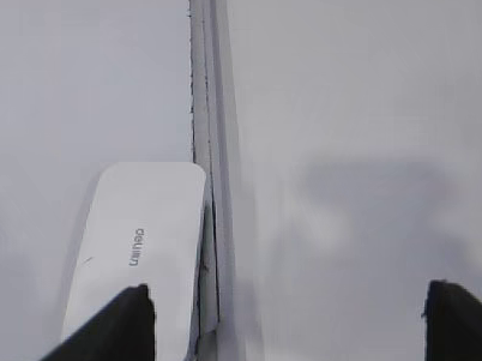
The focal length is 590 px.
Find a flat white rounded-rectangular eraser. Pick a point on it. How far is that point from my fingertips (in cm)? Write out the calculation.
Where the fingertips would meet: at (288, 321), depth ≈ 12.1 cm
Flat white rounded-rectangular eraser: at (140, 262), depth ≈ 31.7 cm
Ahead = object depth - fingertip depth = 31.7 - 12.1 = 19.6 cm
Right of the fingertips ≈ -8.1 cm
Down from the fingertips ≈ 0.9 cm
Straight-line distance = sqrt(ahead^2 + right^2 + down^2) = sqrt(19.6^2 + (-8.1)^2 + 0.9^2) = 21.2 cm
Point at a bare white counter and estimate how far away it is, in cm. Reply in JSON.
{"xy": [387, 110], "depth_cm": 43.8}
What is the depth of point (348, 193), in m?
0.390
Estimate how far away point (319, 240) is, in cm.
36.8
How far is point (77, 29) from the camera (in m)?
0.470
